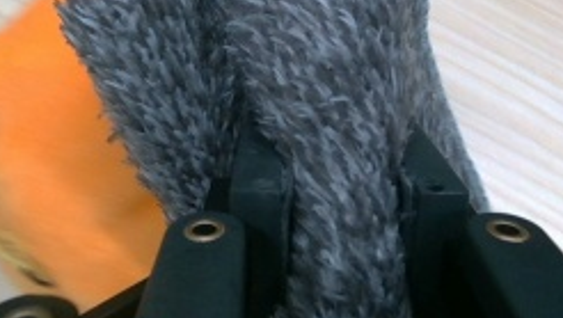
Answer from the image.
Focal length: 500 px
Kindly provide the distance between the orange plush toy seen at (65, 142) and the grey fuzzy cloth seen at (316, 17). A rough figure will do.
roughly 57 mm
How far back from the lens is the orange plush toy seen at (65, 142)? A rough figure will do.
Close to 100 mm.
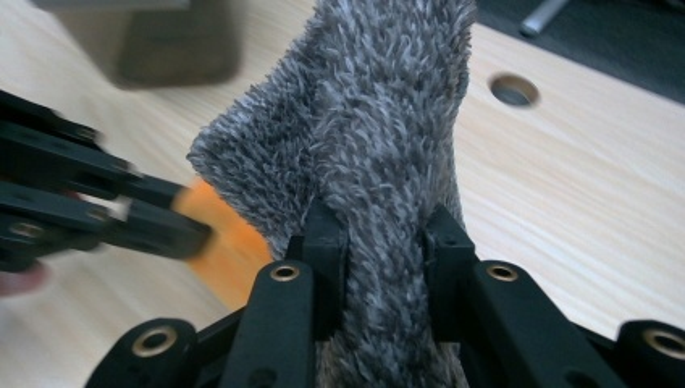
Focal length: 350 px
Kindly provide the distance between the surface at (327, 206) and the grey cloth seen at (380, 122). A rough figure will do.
roughly 25 mm
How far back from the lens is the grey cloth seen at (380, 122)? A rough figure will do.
Close to 82 mm.
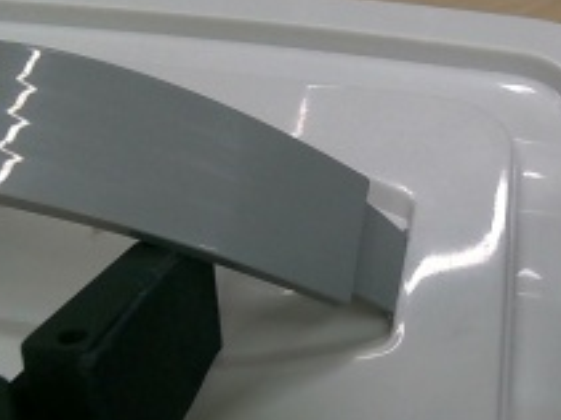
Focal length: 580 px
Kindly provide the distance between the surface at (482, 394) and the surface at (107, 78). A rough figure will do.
roughly 97 mm
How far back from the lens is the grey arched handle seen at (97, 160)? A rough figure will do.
Close to 118 mm.
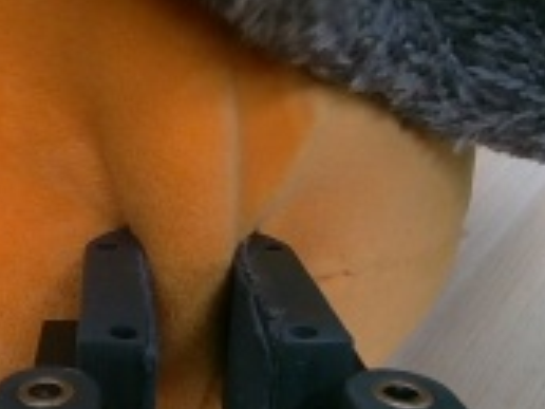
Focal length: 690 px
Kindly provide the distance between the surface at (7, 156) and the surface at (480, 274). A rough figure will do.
roughly 175 mm
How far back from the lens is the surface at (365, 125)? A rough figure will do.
Close to 100 mm.
